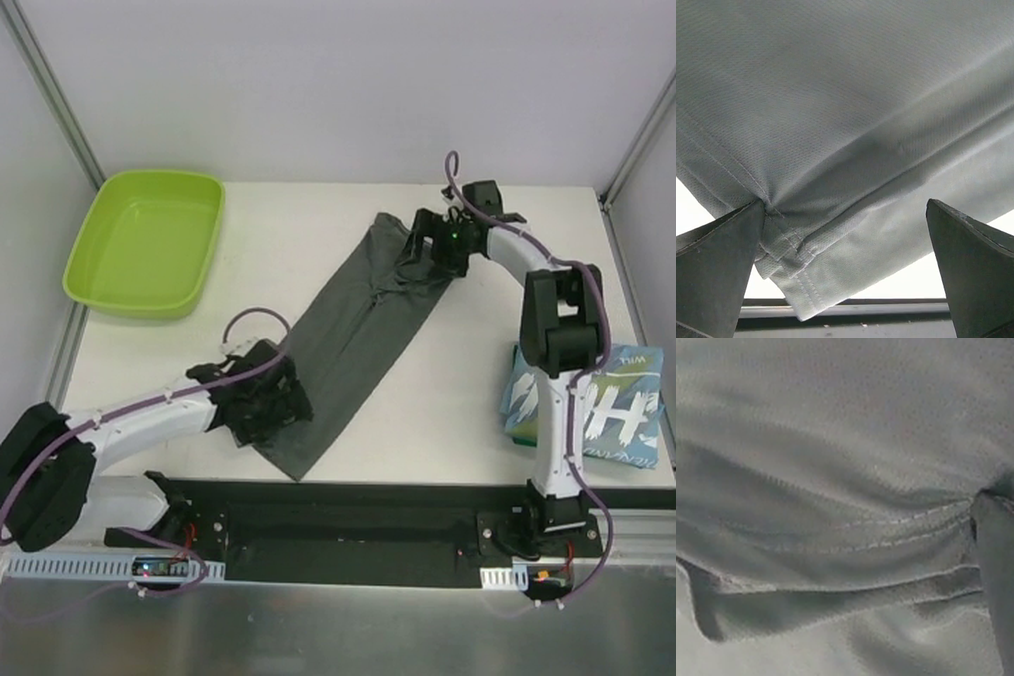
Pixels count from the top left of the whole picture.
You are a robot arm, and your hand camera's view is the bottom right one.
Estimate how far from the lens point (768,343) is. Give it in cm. 15.0 cm
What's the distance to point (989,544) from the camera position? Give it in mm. 145 mm
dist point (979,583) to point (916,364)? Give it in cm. 5.1 cm
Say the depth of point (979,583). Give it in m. 0.153 m
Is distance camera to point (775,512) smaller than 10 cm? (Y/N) N
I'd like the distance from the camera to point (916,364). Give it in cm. 13.9 cm
